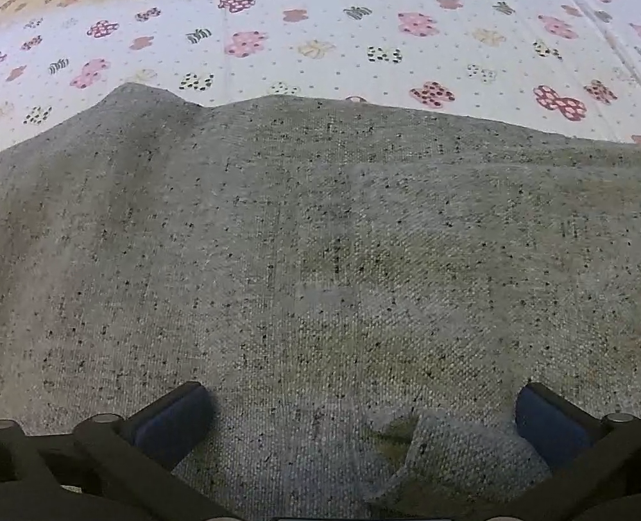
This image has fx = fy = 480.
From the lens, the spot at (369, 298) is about 6.0 inches away.
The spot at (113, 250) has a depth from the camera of 6.7 inches.
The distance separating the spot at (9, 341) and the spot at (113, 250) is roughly 2.1 inches.
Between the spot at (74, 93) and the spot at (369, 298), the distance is 9.6 inches.
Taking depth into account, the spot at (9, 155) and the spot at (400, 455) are 8.3 inches apart.
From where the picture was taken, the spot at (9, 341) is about 5.8 inches away.
